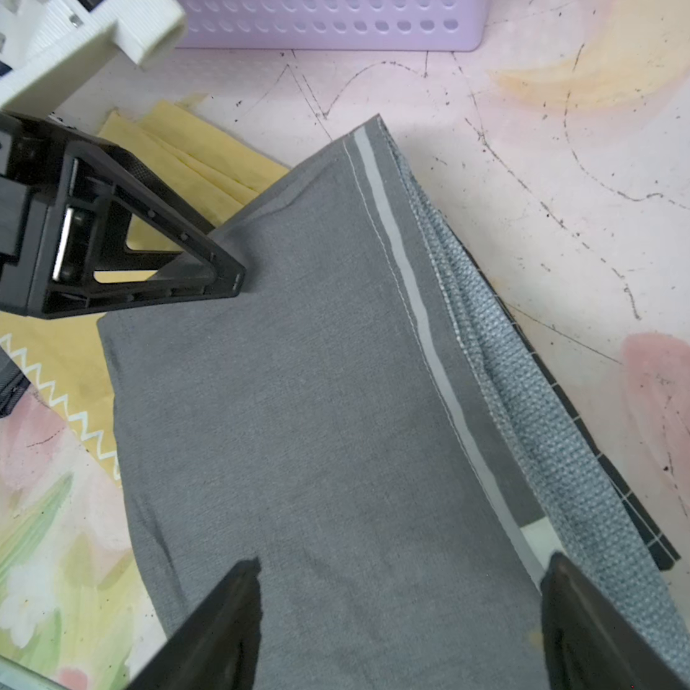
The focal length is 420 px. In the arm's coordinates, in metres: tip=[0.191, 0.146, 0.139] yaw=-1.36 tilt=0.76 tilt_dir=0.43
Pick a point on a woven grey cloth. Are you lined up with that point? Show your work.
Woven grey cloth: pixel (534, 397)
Going straight down, the gripper lands at: (444, 527)
Error right in the picture: about 0.043 m
Error up in the picture: about 0.053 m
Picture right, in the arm's axes = (cos(yaw), sin(yaw)) = (cos(-1.36), sin(-1.36)) = (0.209, -0.978)
Picture up, in the arm's axes = (-sin(yaw), cos(yaw)) = (0.978, 0.209)
Move = error right * picture right + error up * picture up = 0.043 * (0.209, -0.978) + 0.053 * (0.978, 0.209) = (0.061, -0.031) m
New position = tip + move = (0.191, 0.146) + (0.061, -0.031) = (0.252, 0.115) m
Length of the move = sqrt(0.061^2 + (-0.031)^2) = 0.068 m
Lined up (within 0.02 m)? 0.068 >= 0.02, so no
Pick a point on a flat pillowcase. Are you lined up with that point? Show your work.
Flat pillowcase: pixel (322, 397)
Going straight down, the gripper lands at: (444, 527)
Error right in the picture: about -0.059 m
Error up in the picture: about 0.056 m
Picture right, in the arm's axes = (cos(yaw), sin(yaw)) = (cos(-1.36), sin(-1.36)) = (0.209, -0.978)
Picture up, in the arm's axes = (-sin(yaw), cos(yaw)) = (0.978, 0.209)
Move = error right * picture right + error up * picture up = -0.059 * (0.209, -0.978) + 0.056 * (0.978, 0.209) = (0.042, 0.069) m
New position = tip + move = (0.191, 0.146) + (0.042, 0.069) = (0.233, 0.215) m
Length of the move = sqrt(0.042^2 + 0.069^2) = 0.081 m
Lined up (within 0.02 m)? 0.081 >= 0.02, so no
